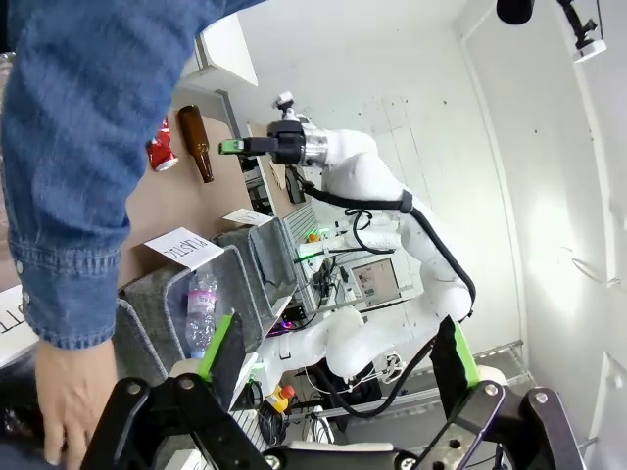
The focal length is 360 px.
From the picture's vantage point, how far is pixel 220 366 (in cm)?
11.9

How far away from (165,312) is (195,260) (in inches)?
4.96

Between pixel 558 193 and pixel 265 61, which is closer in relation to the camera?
pixel 558 193

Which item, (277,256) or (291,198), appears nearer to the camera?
(277,256)

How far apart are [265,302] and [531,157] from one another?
8.854ft

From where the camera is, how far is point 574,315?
2355 millimetres

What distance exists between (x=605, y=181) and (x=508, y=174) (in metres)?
1.427

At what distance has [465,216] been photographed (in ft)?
10.936

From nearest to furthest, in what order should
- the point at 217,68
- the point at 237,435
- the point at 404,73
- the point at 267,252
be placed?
the point at 237,435 < the point at 267,252 < the point at 217,68 < the point at 404,73

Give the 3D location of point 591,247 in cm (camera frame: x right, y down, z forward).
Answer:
(196.7, 4.9, 197.1)

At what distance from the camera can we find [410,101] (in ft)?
10.244

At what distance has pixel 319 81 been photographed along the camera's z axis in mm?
3164

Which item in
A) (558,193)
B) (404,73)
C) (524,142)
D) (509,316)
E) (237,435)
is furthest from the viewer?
(509,316)

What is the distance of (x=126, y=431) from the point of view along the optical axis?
7.6 centimetres

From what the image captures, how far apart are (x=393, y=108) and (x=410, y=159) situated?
1.697 feet

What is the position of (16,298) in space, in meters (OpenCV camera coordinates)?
(-0.314, 0.061, 0.277)

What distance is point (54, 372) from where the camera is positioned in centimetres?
20.9

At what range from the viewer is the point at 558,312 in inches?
103.35

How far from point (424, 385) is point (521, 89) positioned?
3290 mm

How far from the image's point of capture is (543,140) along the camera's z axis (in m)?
2.256

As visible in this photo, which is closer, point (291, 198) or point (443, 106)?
point (291, 198)

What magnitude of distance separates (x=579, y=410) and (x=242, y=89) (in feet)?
14.764

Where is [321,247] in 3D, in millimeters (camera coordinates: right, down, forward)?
(53, 44, 2238)
